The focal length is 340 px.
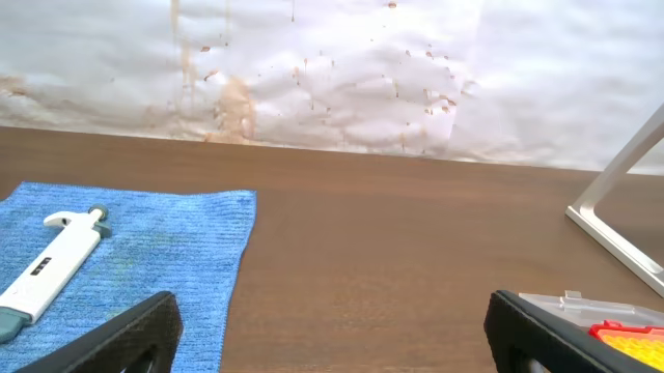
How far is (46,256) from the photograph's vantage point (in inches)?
11.78

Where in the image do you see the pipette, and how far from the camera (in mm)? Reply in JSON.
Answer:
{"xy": [47, 271], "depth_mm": 287}

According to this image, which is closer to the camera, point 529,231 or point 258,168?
point 529,231

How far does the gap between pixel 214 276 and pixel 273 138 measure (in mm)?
333

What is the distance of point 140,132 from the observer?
0.589 m

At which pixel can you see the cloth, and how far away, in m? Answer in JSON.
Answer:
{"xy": [177, 249], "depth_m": 0.347}

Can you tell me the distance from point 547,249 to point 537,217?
0.260 feet

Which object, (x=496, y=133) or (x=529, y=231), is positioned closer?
(x=529, y=231)

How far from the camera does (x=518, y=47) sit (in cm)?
55.2

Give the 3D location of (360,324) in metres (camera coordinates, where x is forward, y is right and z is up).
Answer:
(0.293, 0.031, -0.120)

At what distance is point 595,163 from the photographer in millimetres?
658

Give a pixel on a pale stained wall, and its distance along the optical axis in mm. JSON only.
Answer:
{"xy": [332, 72], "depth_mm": 558}

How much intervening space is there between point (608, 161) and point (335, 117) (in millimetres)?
548

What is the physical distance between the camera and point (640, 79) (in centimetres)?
58.7

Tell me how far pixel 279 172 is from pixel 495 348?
45.7 cm

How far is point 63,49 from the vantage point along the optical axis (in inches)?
20.64

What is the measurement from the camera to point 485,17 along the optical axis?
0.529 meters

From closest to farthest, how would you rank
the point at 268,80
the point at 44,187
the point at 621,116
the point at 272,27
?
1. the point at 44,187
2. the point at 272,27
3. the point at 268,80
4. the point at 621,116

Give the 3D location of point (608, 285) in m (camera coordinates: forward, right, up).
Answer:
(0.371, 0.315, -0.109)

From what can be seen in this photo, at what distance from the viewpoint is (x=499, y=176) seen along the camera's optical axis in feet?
1.944
